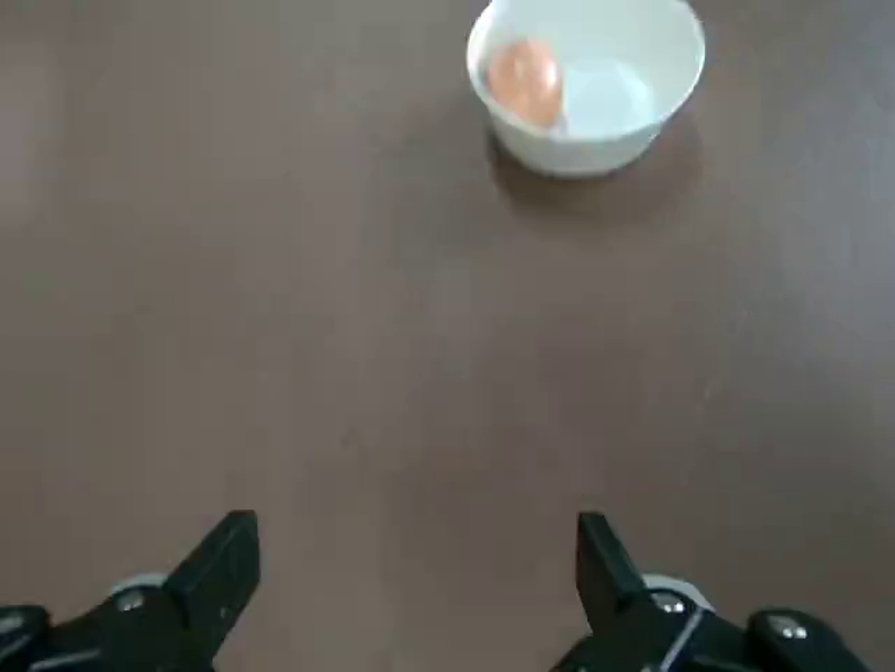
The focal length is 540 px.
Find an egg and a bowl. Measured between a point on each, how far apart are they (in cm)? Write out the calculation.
Egg: pixel (525, 81), depth ~ 29.9 cm
Bowl: pixel (603, 100), depth ~ 32.5 cm
Difference in the image plane ~ 5.1 cm
Depth difference = 32.5 - 29.9 = 2.6 cm
Distance = sqrt(difference in the image plane**2 + depth difference**2) = sqrt(5.1**2 + 2.6**2) = 5.7 cm
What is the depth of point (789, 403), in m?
0.26
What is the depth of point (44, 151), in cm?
35.6
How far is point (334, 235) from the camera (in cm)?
31.3
